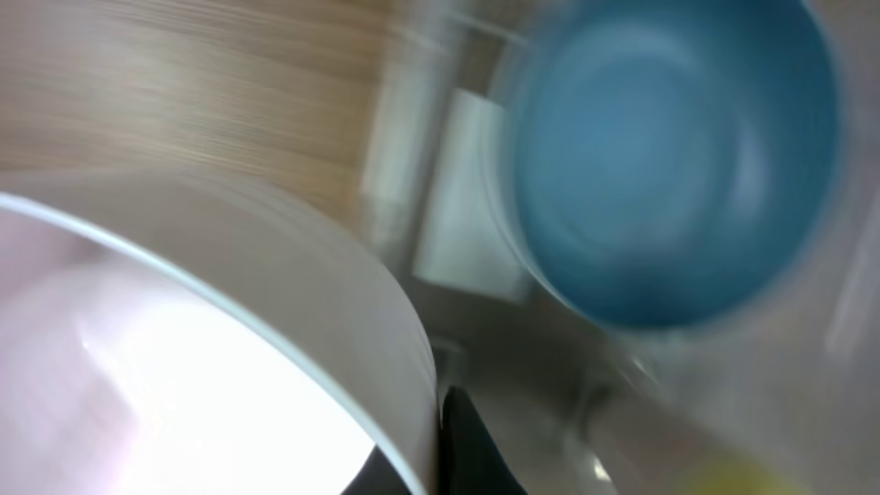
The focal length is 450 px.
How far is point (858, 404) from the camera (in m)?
0.368
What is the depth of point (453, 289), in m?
0.303
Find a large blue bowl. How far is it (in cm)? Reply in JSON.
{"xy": [670, 169], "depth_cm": 28.5}
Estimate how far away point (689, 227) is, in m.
0.285
